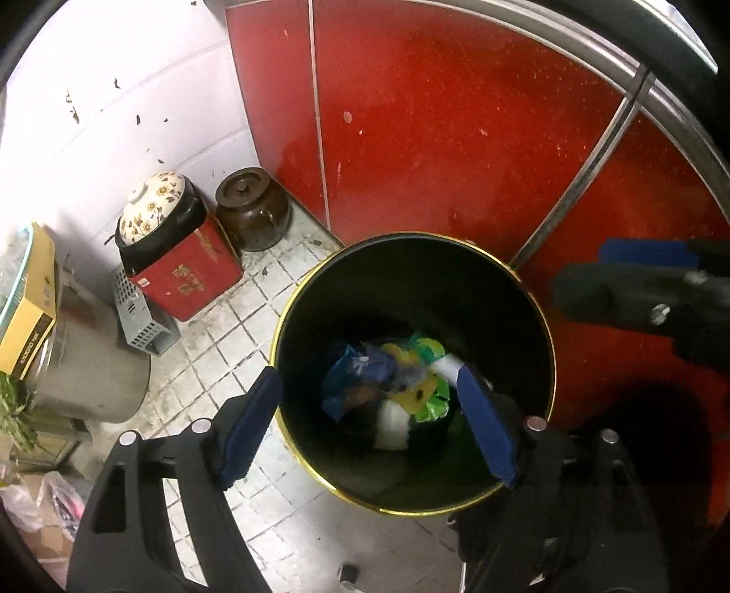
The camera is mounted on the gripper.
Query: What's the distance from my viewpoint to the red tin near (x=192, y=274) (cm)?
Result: 60.8 cm
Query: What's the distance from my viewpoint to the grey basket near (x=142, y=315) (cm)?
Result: 56.0 cm
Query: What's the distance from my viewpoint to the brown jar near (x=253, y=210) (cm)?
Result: 67.4 cm
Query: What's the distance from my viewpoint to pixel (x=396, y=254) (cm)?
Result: 26.8 cm
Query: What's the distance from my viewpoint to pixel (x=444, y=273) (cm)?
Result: 28.3 cm
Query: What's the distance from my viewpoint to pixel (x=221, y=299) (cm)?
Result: 74.5 cm
